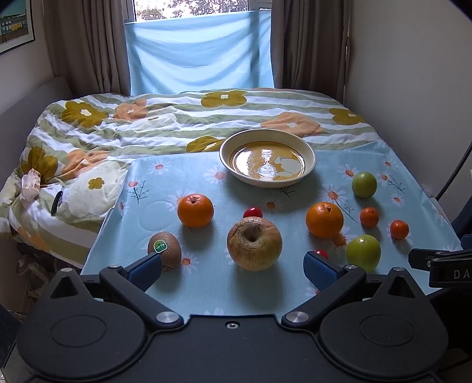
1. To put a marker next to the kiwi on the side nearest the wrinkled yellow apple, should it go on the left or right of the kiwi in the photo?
Right
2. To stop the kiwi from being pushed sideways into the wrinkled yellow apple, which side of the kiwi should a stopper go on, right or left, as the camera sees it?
Right
